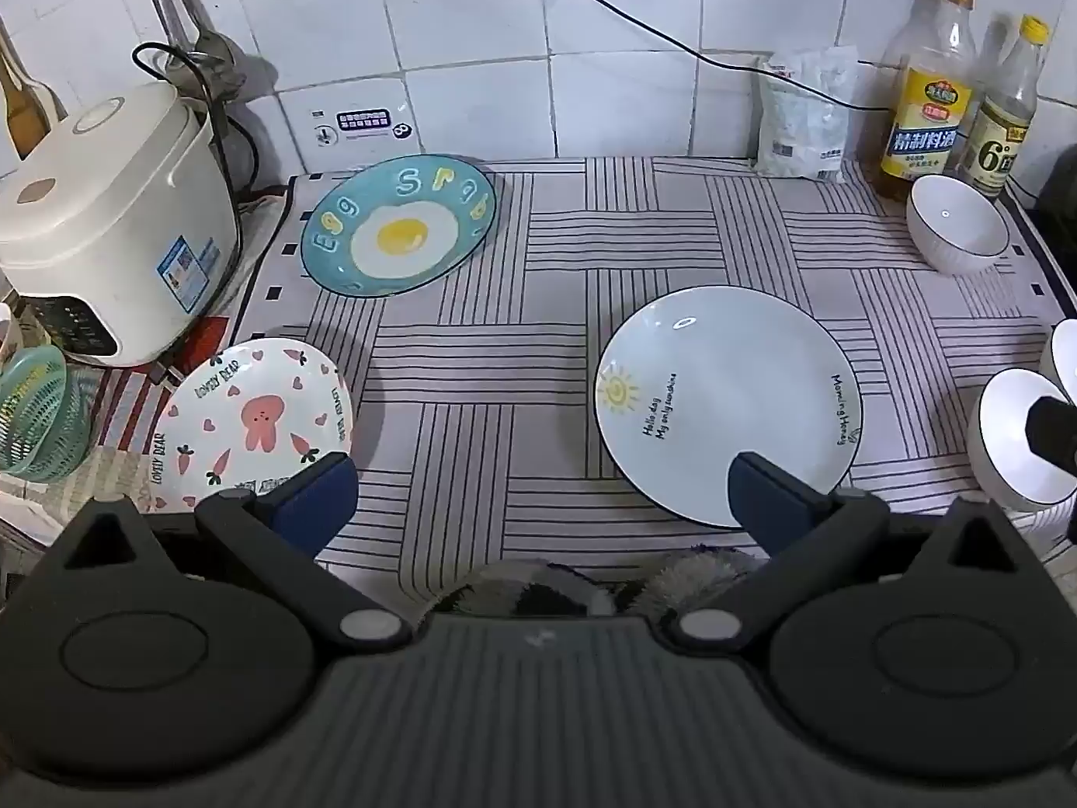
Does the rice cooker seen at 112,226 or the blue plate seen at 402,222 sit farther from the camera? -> The blue plate
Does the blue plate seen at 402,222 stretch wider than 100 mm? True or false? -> True
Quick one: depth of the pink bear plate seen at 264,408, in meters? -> 0.457 m
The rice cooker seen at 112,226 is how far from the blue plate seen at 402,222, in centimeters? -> 29.1 cm
